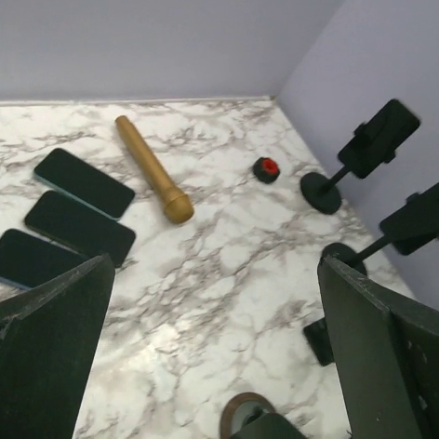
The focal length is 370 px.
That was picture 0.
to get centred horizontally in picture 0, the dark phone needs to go right.
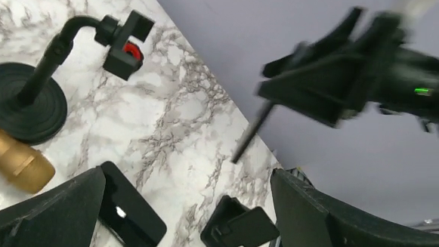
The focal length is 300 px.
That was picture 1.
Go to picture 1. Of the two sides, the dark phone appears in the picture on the left.
